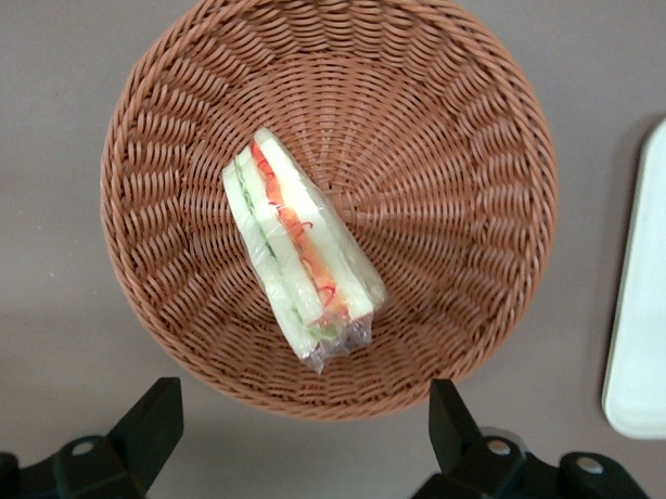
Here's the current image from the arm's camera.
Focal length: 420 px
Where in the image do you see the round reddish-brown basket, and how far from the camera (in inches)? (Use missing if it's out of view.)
(457, 148), 11.7 inches
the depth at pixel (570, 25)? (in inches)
11.5 inches
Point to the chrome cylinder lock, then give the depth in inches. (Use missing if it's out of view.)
missing
